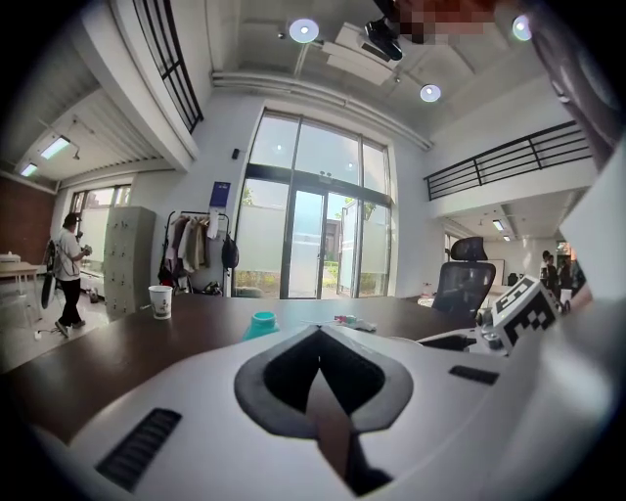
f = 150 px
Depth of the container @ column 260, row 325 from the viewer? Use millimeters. 135 millimeters
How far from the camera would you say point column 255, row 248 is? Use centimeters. 262.9 centimeters
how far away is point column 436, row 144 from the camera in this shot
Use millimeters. 3051 millimeters
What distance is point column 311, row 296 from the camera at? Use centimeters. 292.7 centimeters
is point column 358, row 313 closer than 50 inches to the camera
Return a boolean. true
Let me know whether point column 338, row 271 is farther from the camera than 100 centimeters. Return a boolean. true
